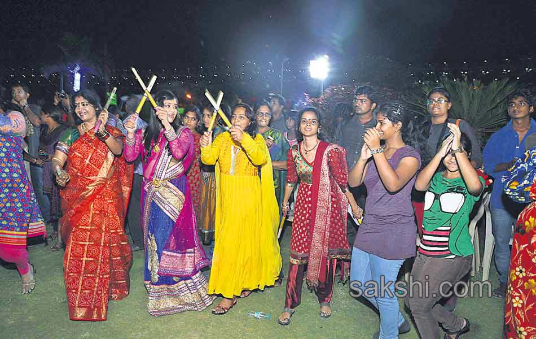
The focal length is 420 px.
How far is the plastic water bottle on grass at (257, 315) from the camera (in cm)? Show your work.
Edge pixels: (247, 312), (270, 317)
Real size ≈ 19.7 cm
Size in pixels = sqrt((270 - 247)^2 + (317 - 312)^2) = 24 px
Depth = focal length * real size / size in pixels = 420 * 19.7 / 24 = 344.8 cm
